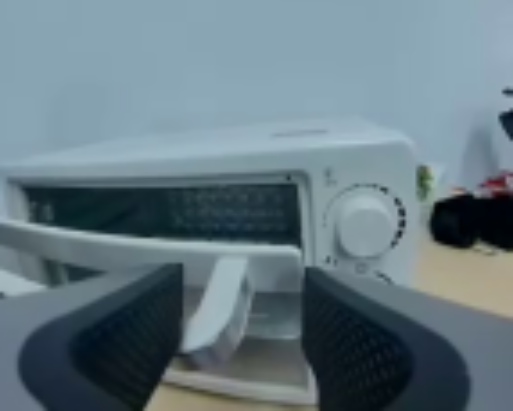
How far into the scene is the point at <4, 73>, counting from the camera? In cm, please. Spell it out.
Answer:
Seventy-nine centimetres
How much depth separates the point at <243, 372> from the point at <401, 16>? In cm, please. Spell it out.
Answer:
Eighty-nine centimetres
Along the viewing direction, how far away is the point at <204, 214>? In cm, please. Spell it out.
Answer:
Fifty centimetres
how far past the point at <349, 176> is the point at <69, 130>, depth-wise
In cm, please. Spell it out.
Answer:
Seventy-six centimetres
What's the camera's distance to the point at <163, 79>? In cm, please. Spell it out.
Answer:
Ninety-seven centimetres
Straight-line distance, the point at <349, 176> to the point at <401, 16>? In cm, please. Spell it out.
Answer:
One hundred fifty-six centimetres
